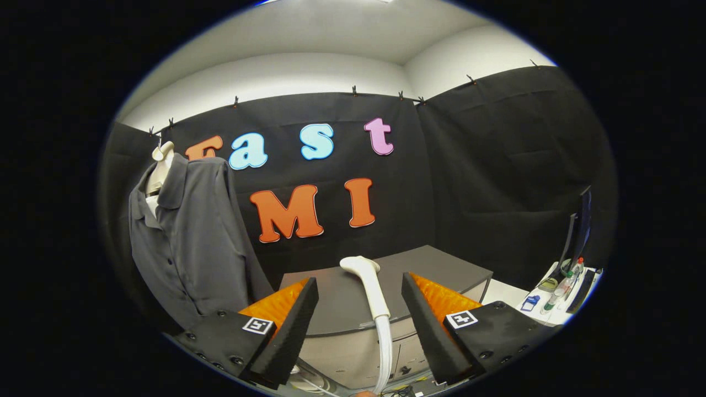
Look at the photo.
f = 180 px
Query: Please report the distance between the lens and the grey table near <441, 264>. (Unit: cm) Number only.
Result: 45.3
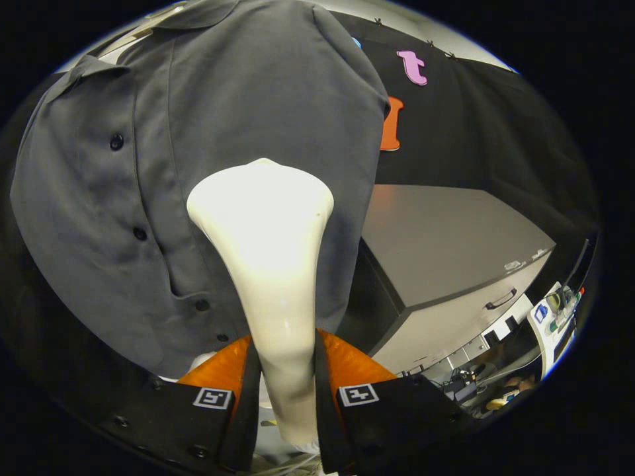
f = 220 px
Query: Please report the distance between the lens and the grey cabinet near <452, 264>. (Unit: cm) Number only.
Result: 22.5
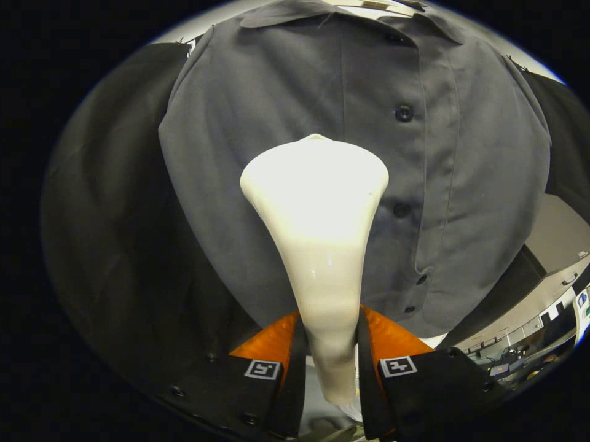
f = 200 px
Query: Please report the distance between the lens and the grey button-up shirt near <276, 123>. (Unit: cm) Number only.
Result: 13.4
